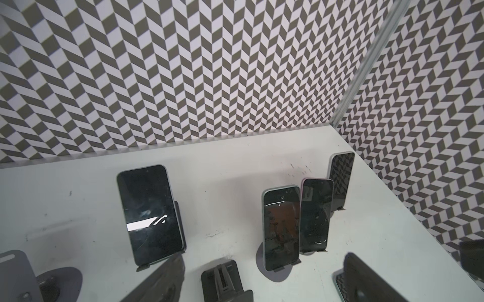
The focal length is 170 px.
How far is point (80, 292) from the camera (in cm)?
28.4
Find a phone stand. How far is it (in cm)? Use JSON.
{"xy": [274, 278], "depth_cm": 35.6}
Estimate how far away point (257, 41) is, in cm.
44.5
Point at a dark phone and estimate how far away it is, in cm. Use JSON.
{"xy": [316, 196], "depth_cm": 35.2}
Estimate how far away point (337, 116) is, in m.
0.796
